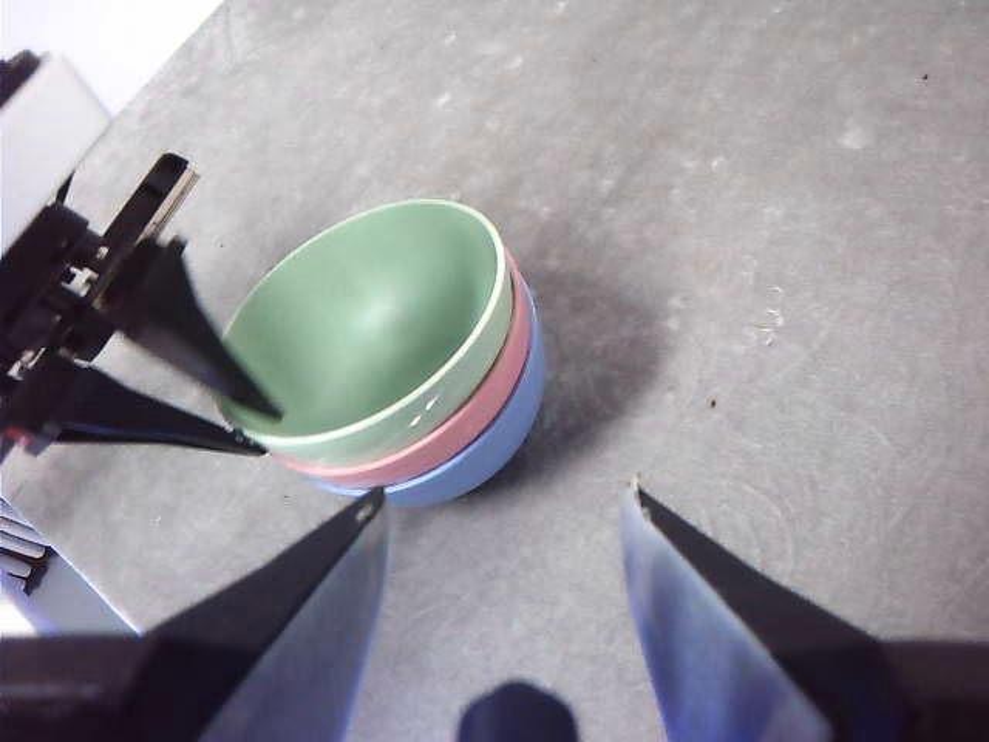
lens-to-blue bowl seen at <482, 459> distance: 12.4 inches.
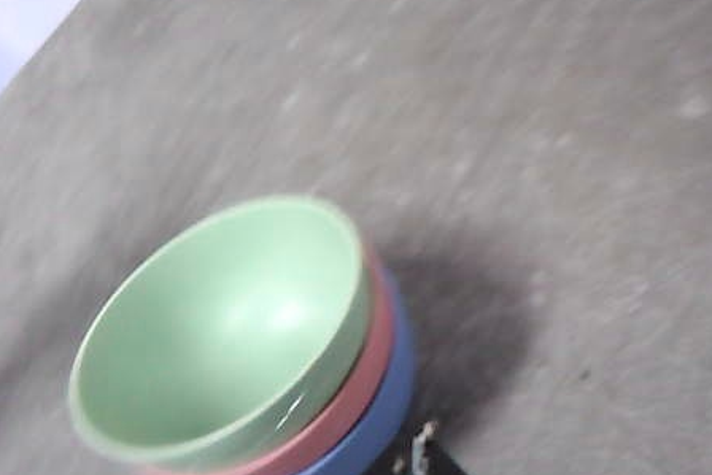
lens-to-green bowl seen at <221, 347> distance: 15.9 inches.
